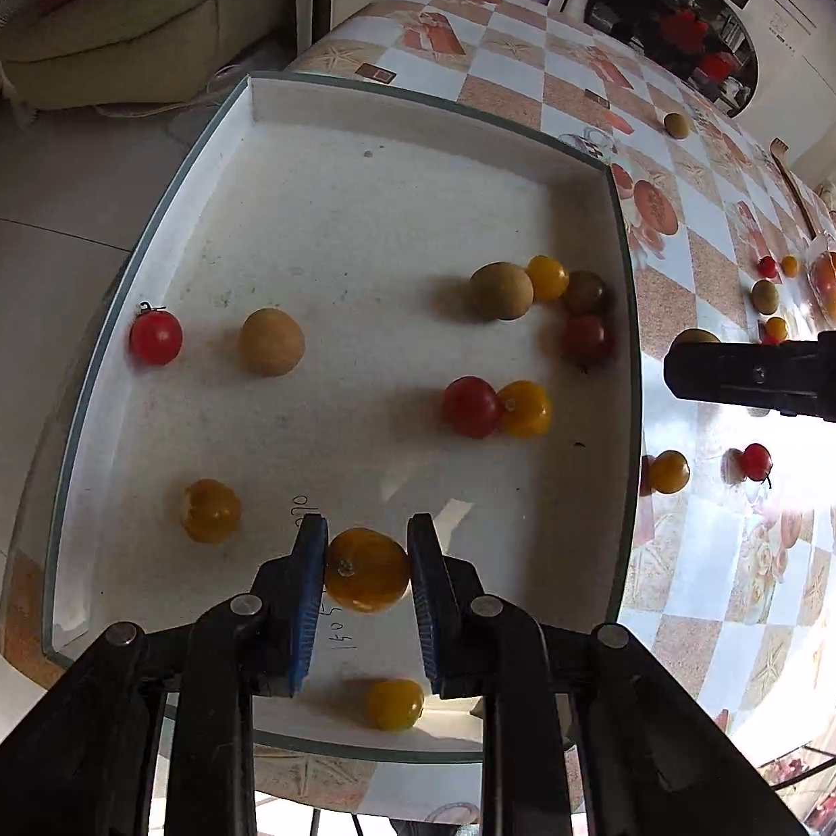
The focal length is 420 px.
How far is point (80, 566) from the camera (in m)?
0.130
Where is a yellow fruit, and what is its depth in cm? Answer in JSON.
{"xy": [396, 703], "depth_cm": 12.7}
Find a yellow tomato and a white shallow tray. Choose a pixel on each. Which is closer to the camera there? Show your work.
Yellow tomato: at (527, 407), depth ≈ 14.9 cm
White shallow tray: at (350, 206), depth ≈ 18.3 cm
Compare the depths: 14.9 < 18.3
Closer: yellow tomato
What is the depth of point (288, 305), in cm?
16.9
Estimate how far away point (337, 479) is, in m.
0.156
